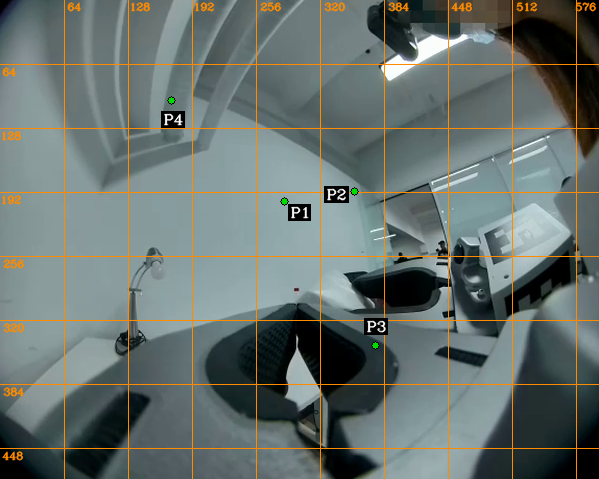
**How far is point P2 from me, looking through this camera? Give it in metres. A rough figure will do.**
2.07m

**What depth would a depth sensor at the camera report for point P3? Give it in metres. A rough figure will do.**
0.06m

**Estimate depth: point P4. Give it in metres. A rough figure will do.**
0.46m

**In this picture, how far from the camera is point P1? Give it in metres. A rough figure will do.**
1.18m

